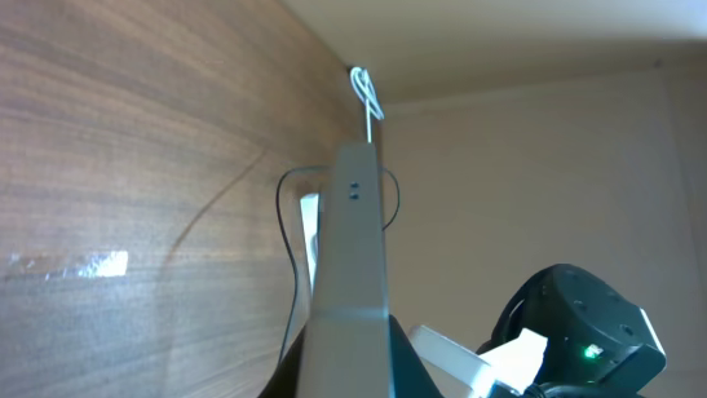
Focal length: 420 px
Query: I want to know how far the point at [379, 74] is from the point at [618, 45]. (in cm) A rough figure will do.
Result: Roughly 47 centimeters
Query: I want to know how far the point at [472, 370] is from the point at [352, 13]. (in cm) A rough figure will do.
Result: Roughly 63 centimeters
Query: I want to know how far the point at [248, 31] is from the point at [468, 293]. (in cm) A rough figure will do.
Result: Roughly 73 centimeters
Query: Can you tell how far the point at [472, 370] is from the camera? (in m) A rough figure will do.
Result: Roughly 0.17 meters
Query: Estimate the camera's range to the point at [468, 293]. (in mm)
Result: Roughly 969 millimeters
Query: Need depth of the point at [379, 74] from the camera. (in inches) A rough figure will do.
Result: Roughly 36 inches
